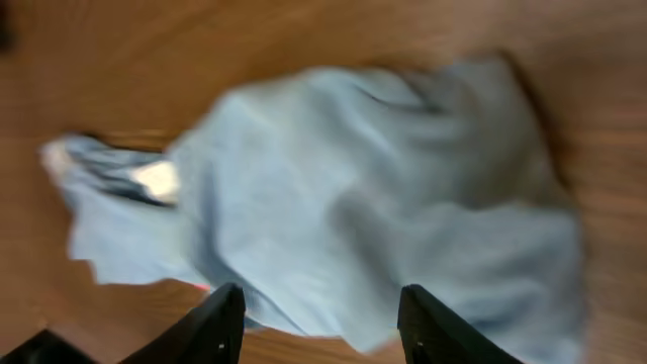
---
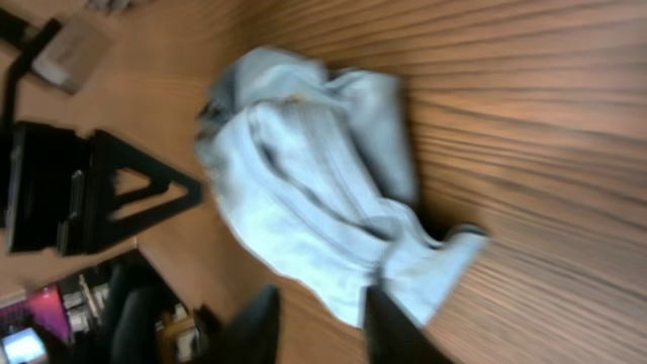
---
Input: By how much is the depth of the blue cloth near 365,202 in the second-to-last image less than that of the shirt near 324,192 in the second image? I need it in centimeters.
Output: 3.8 cm.
